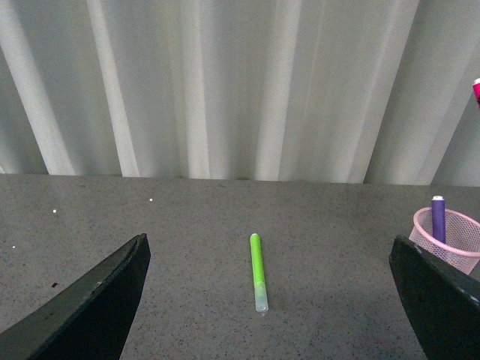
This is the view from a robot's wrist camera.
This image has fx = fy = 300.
Does pointing the jaws straight at the lime-green marker require an upward or a downward shift in the gripper camera image? Format: JSON
Answer:
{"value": "down"}
The purple pen at <437, 202> - right of the hand or not? Format: JSON
Answer:
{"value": true}
How far should I advance the hand so its fingertips are level with the purple pen at <437, 202> (millimetres)? Format: JSON
Answer:
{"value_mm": 264}
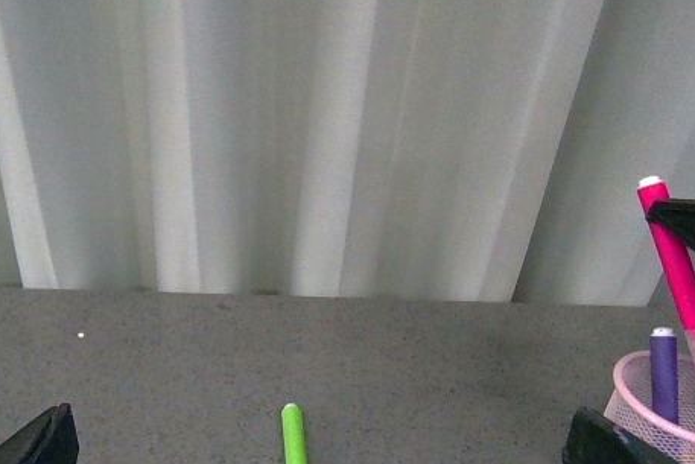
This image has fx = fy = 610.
Does pointing the jaws straight at the lime-green marker require an upward or a downward shift in the gripper camera image? Format: JSON
Answer:
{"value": "down"}
The purple pen at <663, 356> - right of the hand or not? Format: JSON
Answer:
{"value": true}
How far should I advance the hand so its fingertips are level with the lime-green marker (millimetres)? Format: JSON
Answer:
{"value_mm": 255}
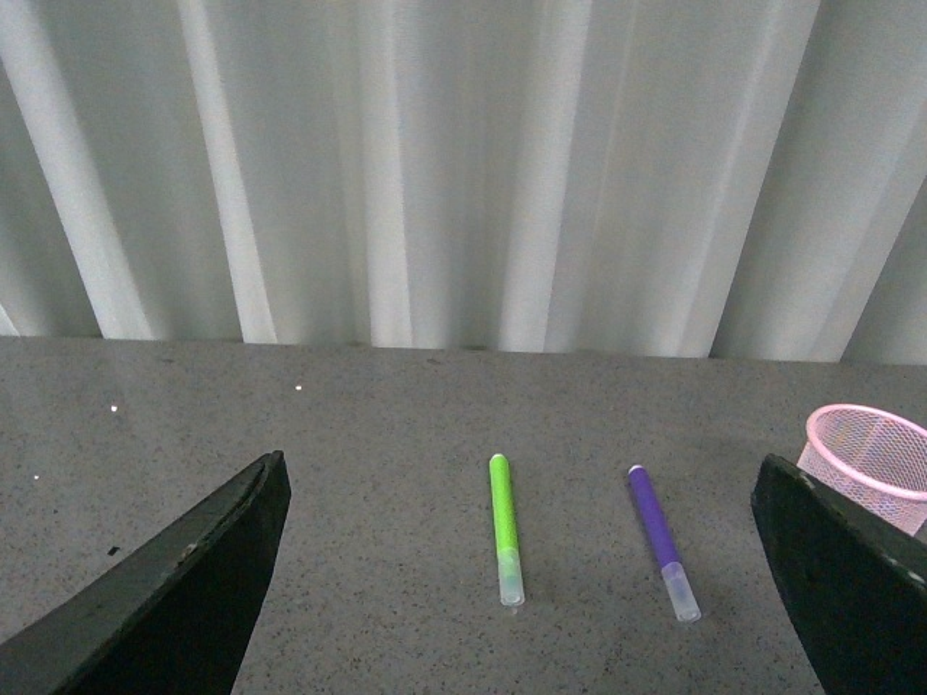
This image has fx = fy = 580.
Does pointing the jaws straight at the lime-green marker require an upward or a downward shift in the gripper camera image? Format: JSON
Answer:
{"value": "down"}
The purple pen - right of the hand or not? Format: JSON
Answer:
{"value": true}
How far should I advance the hand so its fingertips are level with the lime-green marker (millimetres)? Format: JSON
Answer:
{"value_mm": 242}
